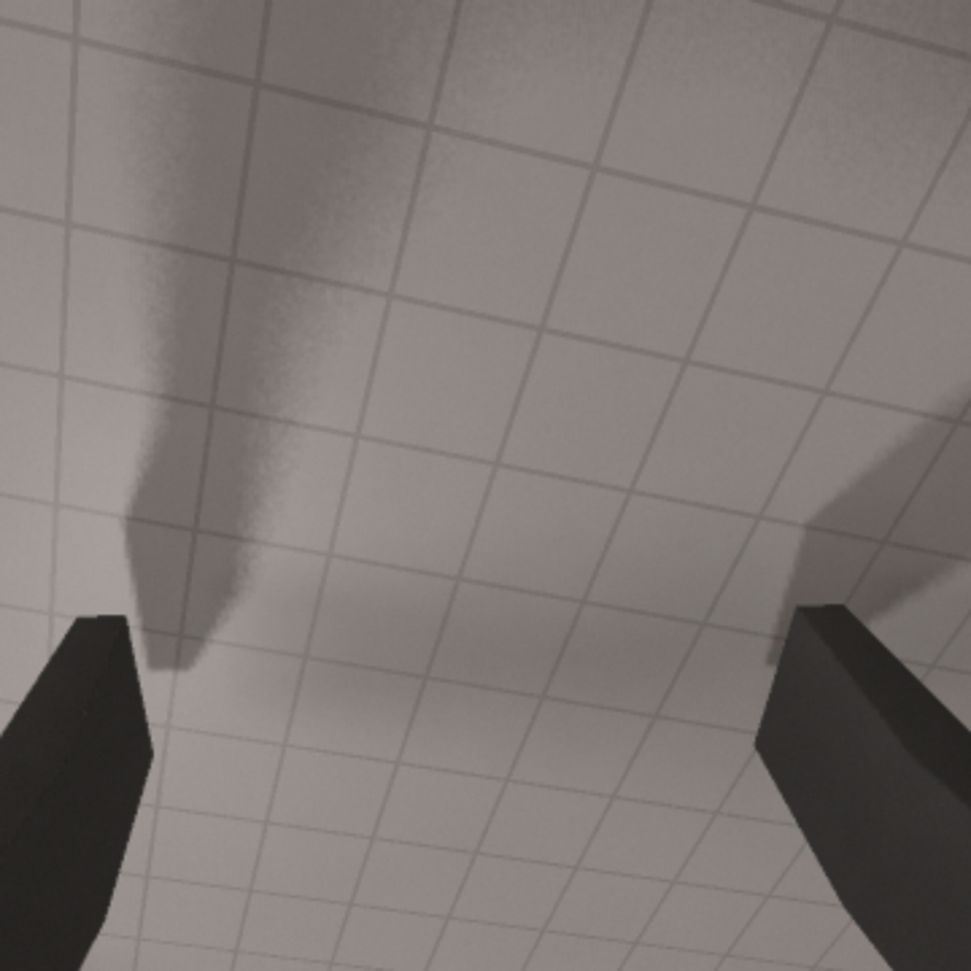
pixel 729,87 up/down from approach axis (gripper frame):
Up by 6.2 cm
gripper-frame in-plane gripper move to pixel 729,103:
Right by 2.2 cm; up by 6.0 cm
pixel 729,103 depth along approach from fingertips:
0.9 cm
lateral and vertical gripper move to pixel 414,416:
Left by 0.5 cm; up by 3.0 cm
